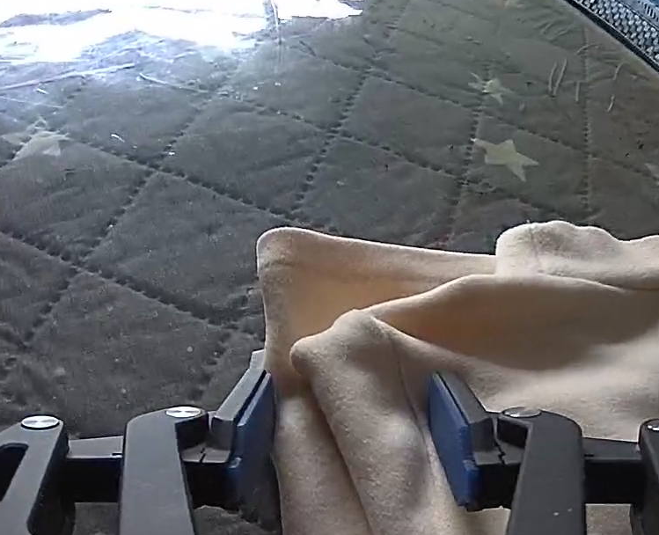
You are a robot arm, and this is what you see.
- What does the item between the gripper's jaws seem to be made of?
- Soft, fleecy fabric
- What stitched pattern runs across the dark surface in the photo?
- Dotted-looking lines cross it to form a grid of diamond shapes.
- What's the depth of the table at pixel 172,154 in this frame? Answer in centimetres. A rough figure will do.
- Estimated at 24 cm.
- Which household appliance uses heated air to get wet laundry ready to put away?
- A tumble dryer
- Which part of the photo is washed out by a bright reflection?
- The top left
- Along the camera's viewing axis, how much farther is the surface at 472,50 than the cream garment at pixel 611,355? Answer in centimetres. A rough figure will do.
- 15 cm.
